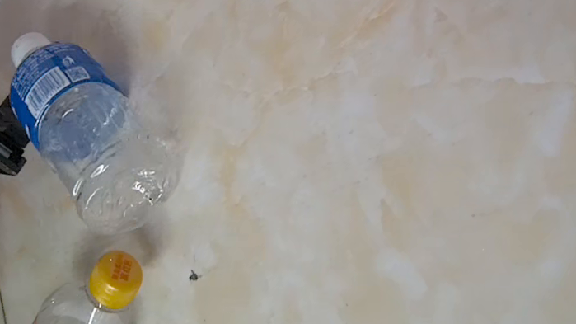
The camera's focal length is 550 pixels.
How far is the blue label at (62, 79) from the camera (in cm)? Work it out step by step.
Actual size ~ 6.0 cm
Endpoints: (15, 113), (92, 58)
Size in pixels = sqrt((92 - 15)**2 + (113 - 58)**2) = 95 px
Distance from the camera = focal length * actual size / size in pixels = 550 * 6.0 / 95 = 34.7 cm
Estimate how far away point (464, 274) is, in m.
0.23
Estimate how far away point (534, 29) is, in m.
0.21
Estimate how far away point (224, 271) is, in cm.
32.3
